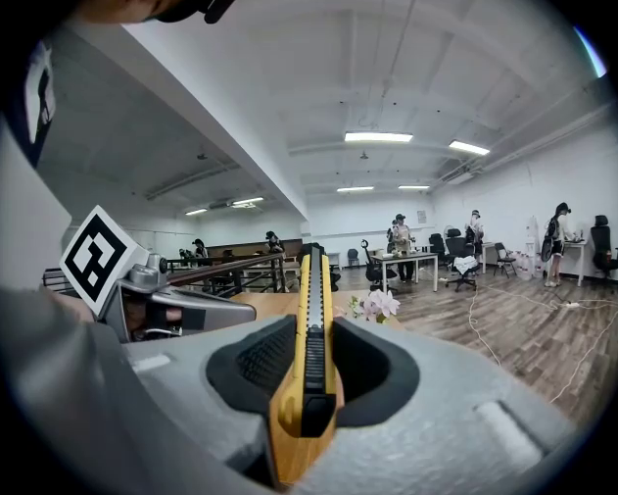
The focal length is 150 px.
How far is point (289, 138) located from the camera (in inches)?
116.89

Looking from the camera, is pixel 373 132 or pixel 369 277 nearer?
pixel 373 132

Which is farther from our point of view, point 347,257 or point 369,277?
point 347,257

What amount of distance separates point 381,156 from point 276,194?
10.934 ft

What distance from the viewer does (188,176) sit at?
12.198ft

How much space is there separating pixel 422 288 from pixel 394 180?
13.259 feet

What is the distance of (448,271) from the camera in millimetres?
3394

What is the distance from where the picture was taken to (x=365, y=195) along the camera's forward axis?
5767mm

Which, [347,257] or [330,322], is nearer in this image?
[330,322]

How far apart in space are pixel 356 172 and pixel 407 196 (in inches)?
109.69

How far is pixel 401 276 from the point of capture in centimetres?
350.4

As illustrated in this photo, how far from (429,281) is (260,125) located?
4.670m

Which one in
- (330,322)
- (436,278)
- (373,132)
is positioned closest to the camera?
(330,322)

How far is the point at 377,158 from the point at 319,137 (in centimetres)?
195.1

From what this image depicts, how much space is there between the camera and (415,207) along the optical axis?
545.7 cm

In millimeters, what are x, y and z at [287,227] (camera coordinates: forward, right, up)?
(6057, -895, 812)

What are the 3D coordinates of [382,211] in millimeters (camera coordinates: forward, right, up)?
(5725, 3093, 1520)

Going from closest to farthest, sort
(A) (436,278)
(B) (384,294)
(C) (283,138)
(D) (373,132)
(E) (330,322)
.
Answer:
1. (E) (330,322)
2. (B) (384,294)
3. (D) (373,132)
4. (A) (436,278)
5. (C) (283,138)

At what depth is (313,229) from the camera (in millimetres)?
6133

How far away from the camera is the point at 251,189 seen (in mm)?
5128

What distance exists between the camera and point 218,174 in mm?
3864

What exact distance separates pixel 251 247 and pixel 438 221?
815.9cm

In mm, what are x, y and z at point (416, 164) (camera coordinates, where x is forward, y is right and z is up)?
(3861, 3603, 2778)
